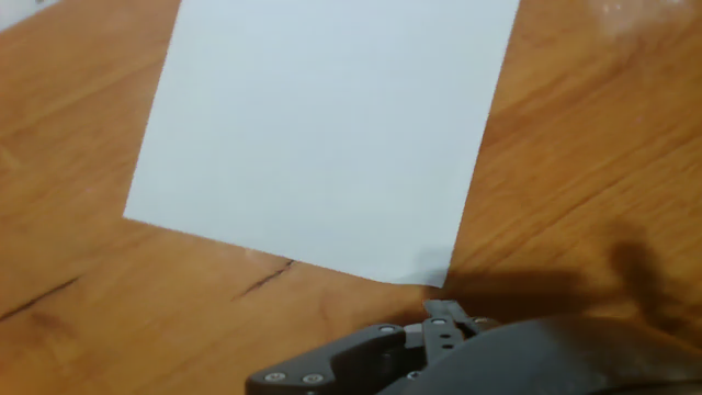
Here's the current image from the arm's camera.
(1) Estimate depth: pixel (402, 313).
[A] 31.4 cm [B] 17.5 cm
Solution: A
(2) Pixel (443, 228): less than 20 cm from camera?
[A] No [B] Yes
Solution: A
(3) From the camera, how far is pixel (363, 133)?
[A] 14.7 cm [B] 31.9 cm [C] 69.4 cm [D] 6.7 cm
Solution: B
(4) Estimate the distance from the camera to pixel (89, 351).
[A] 32.0 cm [B] 15.4 cm
Solution: A
(5) What depth does the camera see pixel (411, 187) at?
[A] 13.3 cm [B] 20.5 cm [C] 49.0 cm [D] 31.7 cm
Solution: D
